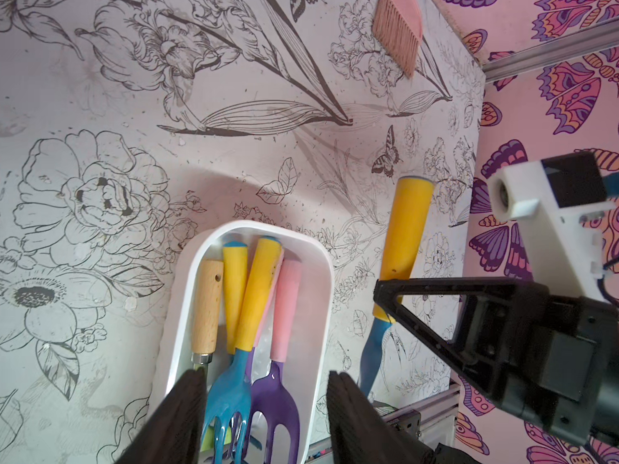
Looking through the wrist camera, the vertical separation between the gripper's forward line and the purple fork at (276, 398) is 0.192 metres down.
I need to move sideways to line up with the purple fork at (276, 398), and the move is 0.008 metres right.
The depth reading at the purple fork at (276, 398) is 0.292 metres.
